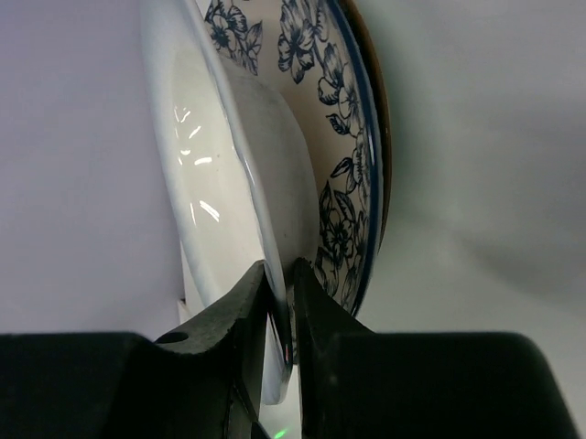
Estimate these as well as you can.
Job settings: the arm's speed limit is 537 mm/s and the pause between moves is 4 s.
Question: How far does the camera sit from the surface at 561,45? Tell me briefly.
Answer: That's 11.3 cm.

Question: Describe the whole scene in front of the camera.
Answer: A dark two-fingered gripper is at the bottom of the view, with its fingers at the rim of a pale, glossy bowl or cup. Behind it is a plate with a dark blue floral pattern and a blue rim. The surroundings are plain, pale grey surfaces in dim light.

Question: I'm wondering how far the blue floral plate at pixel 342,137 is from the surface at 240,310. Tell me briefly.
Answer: Approximately 8.3 cm.

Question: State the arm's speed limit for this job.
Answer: The arm's speed limit is 537 mm/s.

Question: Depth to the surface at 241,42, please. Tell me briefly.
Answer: I'd estimate 20.2 cm.

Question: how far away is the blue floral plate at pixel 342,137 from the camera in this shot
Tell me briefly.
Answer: 14.3 cm from the camera.

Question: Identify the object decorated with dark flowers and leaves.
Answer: It is a plate with a blue rim.

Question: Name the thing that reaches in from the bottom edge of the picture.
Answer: It is a black two-fingered gripper.

